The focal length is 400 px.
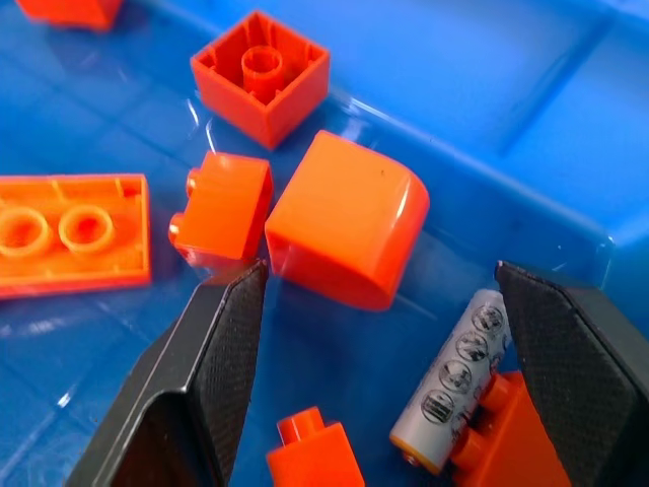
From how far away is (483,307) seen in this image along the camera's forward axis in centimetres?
11.2

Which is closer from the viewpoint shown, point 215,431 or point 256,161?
point 215,431

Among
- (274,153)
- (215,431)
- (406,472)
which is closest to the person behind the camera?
(215,431)

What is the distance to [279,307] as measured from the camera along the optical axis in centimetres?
11.8

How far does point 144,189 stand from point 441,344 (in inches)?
3.93

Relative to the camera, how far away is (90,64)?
0.501 feet

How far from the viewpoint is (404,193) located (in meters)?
0.104

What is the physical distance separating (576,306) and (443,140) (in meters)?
0.078

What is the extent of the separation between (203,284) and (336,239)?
3.4 centimetres

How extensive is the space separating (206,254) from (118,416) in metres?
0.054

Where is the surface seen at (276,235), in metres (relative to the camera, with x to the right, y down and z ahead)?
(-0.010, -0.002, 0.098)

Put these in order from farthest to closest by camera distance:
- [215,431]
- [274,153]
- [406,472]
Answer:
1. [274,153]
2. [406,472]
3. [215,431]

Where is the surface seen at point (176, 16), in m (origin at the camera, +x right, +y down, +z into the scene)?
(-0.059, -0.093, 0.163)

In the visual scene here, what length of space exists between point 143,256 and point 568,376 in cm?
10.5

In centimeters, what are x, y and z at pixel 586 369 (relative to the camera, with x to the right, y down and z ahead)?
(4.5, 2.1, 6.7)

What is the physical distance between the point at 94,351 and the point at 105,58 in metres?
0.114

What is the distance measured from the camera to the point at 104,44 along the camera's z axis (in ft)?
0.516

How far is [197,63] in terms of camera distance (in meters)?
0.127

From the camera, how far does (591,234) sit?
13.4 cm

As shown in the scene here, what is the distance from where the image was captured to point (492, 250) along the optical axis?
131 millimetres

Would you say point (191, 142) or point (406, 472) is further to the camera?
point (191, 142)

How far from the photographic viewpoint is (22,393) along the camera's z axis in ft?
0.345
